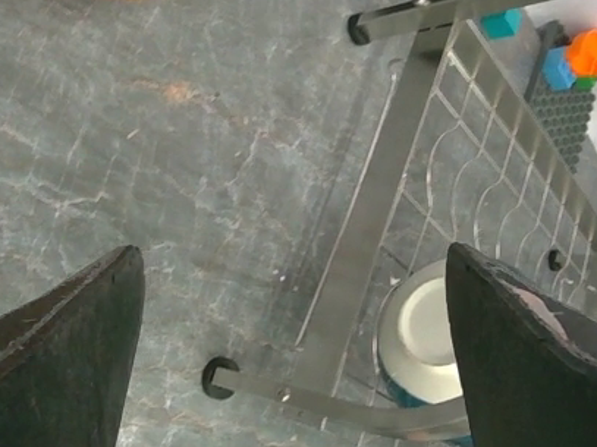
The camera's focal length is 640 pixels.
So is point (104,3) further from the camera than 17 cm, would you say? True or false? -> True
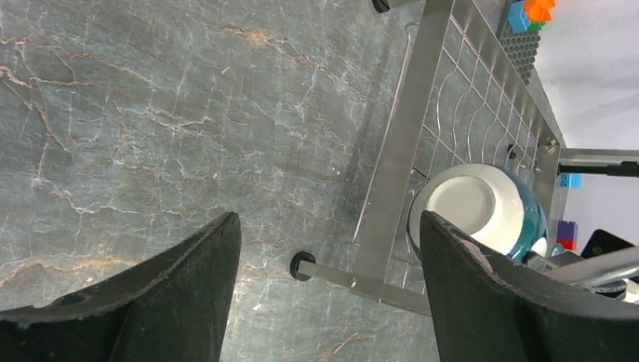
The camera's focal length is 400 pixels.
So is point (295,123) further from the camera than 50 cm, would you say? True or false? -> False
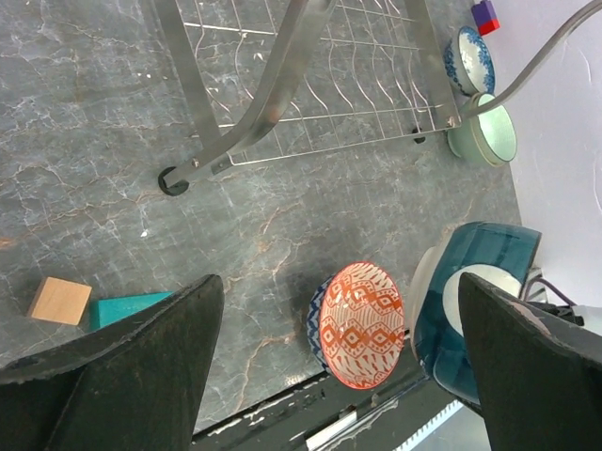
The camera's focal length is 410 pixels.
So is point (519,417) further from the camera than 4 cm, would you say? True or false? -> True
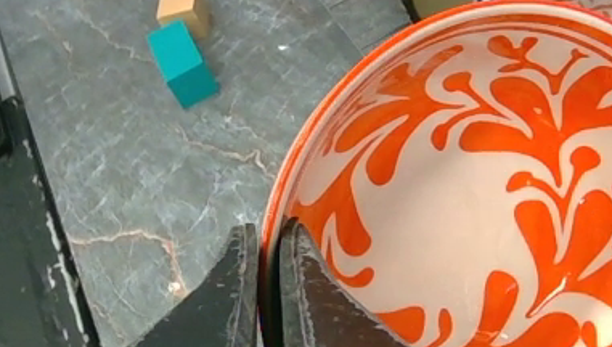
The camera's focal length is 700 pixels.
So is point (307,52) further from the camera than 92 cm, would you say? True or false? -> False
